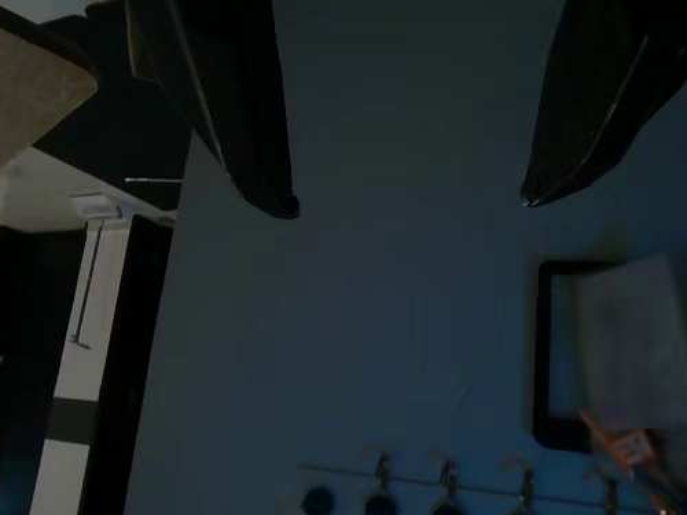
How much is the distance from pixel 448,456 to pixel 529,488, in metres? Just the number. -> 0.062
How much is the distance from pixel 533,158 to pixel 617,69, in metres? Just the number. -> 0.040
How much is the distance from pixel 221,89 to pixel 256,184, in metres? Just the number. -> 0.022
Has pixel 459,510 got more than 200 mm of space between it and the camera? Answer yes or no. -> Yes.
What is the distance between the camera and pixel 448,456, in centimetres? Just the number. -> 42.2
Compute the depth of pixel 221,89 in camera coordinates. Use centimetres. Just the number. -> 7.6
